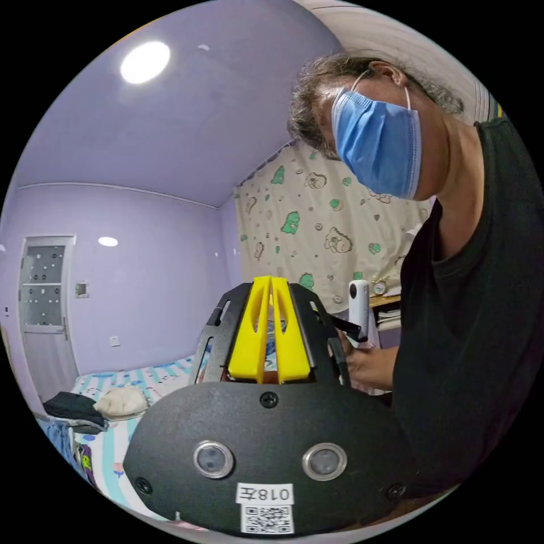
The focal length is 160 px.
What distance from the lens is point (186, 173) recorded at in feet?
7.84

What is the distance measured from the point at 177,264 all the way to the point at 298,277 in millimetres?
2181

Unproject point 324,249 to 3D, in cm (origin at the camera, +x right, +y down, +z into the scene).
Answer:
(64.8, -36.7, 198.6)

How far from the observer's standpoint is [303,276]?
85.34 inches

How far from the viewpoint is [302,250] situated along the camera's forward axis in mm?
2178

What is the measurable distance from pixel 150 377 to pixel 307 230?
9.096 ft

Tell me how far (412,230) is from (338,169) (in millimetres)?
1262

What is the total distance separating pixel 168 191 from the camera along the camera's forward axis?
2620 mm

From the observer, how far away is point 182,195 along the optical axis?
2860 mm

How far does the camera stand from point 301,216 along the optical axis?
7.118 ft

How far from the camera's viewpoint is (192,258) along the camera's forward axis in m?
2.86

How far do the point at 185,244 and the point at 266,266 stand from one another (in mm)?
1718

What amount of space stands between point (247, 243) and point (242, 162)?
161.3cm

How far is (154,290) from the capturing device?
7.194ft

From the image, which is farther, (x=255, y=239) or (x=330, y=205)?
(x=255, y=239)

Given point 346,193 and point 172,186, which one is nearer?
point 346,193

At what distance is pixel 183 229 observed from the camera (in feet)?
9.32

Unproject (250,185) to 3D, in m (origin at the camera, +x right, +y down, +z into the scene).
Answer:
(-0.471, -1.828, 2.829)

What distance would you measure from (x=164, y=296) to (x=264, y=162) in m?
3.04

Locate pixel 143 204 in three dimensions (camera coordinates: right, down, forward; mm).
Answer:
(-2559, -1438, 2278)
